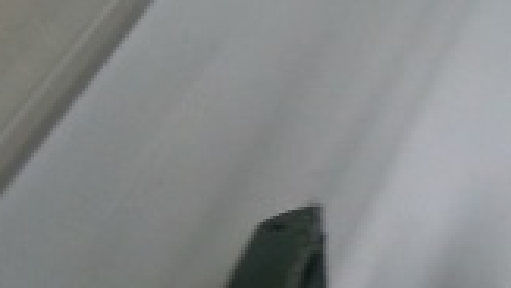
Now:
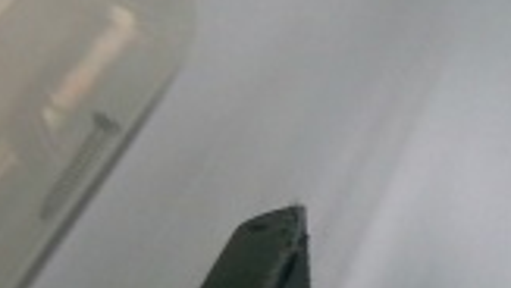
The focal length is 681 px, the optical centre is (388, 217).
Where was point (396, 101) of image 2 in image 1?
out of view
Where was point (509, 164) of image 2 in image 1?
out of view
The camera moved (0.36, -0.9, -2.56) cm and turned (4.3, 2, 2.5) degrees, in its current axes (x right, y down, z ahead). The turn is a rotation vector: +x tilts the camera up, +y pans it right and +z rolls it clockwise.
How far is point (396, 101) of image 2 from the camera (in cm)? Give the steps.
Same point in image 1: out of view, so can't triangulate
Estimated depth: about 19.0 cm
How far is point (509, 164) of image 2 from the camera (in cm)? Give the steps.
Same point in image 1: out of view, so can't triangulate
Estimated depth: about 18.4 cm
